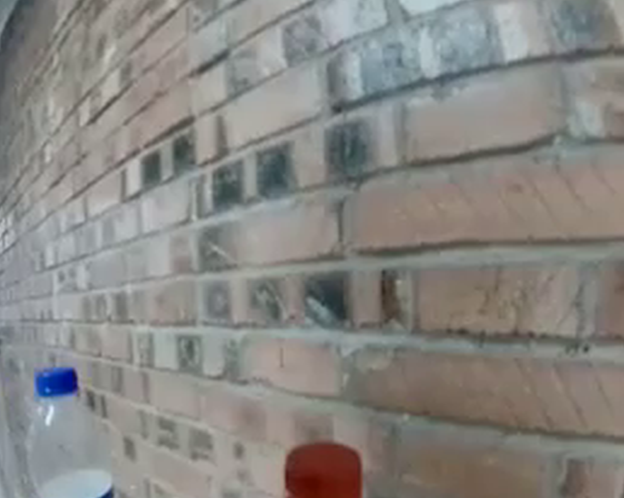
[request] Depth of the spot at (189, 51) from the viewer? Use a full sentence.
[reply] Relative to the camera, the spot at (189, 51) sits at a depth of 44.3cm.
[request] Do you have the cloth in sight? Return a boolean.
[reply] False
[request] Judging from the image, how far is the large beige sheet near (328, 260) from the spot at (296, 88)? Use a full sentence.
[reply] This image doesn't seem to have a large beige sheet in it.
